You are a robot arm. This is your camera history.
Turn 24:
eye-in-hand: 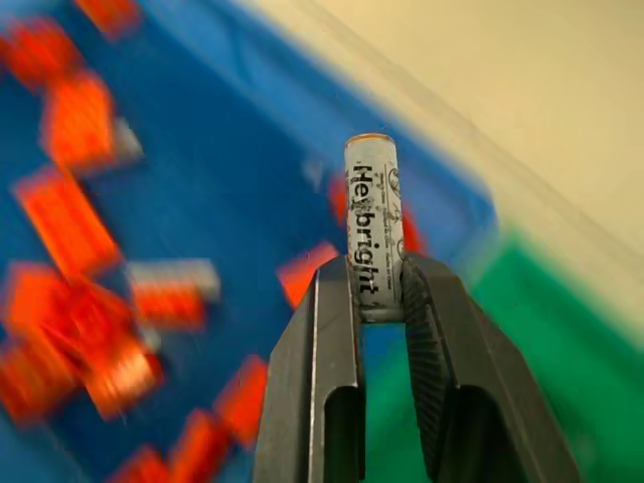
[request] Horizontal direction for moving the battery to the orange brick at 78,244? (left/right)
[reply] left
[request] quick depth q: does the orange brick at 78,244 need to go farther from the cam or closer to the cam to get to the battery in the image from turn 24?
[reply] closer
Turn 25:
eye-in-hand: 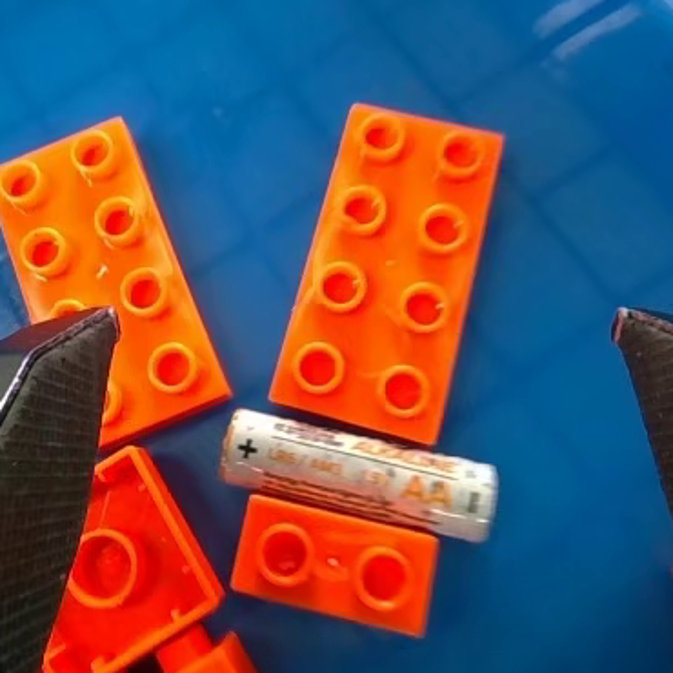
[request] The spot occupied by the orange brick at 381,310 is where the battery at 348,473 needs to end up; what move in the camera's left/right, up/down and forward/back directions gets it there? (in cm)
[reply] 0.8 cm right, 2.7 cm up, 1.4 cm forward
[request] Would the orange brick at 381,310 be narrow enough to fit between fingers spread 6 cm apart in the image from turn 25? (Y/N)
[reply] Y
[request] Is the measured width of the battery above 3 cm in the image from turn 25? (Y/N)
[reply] N
